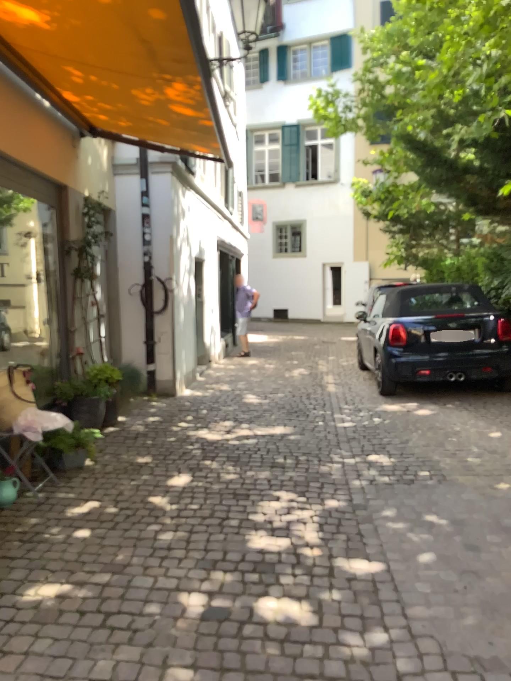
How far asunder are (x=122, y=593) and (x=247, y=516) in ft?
3.38

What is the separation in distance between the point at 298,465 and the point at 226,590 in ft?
6.20

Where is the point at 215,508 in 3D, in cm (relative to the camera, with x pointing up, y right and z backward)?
(-107, -26, -351)

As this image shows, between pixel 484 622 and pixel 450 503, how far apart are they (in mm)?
1310

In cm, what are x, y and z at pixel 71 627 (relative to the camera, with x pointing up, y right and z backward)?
(-117, -75, -227)

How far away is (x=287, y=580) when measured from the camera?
2666mm

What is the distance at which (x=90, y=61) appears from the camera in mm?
3570

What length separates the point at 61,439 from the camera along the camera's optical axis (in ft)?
13.9

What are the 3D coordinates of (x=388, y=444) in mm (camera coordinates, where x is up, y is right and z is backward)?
(-928, 1158, -4906)

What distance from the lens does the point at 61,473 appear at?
13.4 feet

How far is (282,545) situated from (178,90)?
9.67 ft

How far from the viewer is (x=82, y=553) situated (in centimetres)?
291

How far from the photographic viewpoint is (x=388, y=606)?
8.02ft

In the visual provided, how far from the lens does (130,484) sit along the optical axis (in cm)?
391

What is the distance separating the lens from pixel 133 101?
14.0 ft

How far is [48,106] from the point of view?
481 centimetres

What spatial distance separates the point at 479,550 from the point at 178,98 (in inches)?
135

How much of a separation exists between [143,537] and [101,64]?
2926mm
